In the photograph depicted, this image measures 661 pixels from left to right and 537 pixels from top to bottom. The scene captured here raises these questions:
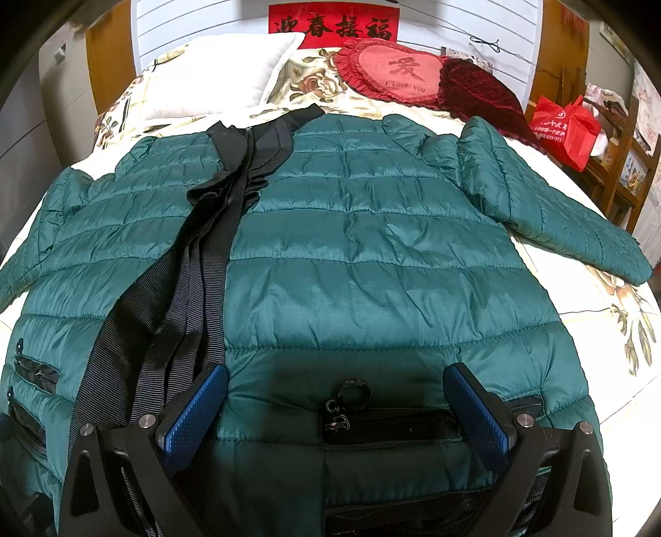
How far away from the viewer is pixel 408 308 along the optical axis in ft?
0.390

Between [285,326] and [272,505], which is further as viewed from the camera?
[285,326]

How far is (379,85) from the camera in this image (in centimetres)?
64.3

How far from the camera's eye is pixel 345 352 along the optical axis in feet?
0.345

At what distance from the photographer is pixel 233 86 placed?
458mm

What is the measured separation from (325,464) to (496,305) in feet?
0.383

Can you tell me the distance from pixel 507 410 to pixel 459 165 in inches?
8.46

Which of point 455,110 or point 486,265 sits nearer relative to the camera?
point 486,265

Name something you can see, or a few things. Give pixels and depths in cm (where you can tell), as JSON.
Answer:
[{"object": "white pillow", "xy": [223, 79]}, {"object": "red heart cushion", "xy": [396, 71]}, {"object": "dark red cushion", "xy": [478, 91]}, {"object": "red bag", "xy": [565, 124]}, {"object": "zip pocket", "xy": [392, 424], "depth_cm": 8.7}]

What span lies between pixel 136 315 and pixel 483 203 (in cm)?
25.4

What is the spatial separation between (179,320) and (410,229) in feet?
0.477

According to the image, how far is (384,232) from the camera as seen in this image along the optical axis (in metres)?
0.154

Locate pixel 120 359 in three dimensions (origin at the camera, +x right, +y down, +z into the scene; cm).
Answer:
(-10.2, 3.1, 8.8)

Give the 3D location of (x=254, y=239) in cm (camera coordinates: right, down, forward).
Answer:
(-4.6, -3.2, 14.4)

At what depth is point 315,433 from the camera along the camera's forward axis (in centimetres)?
8.6

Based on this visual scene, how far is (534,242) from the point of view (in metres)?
0.193

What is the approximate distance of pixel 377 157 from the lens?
0.218 m

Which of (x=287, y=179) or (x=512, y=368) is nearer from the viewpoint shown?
(x=512, y=368)
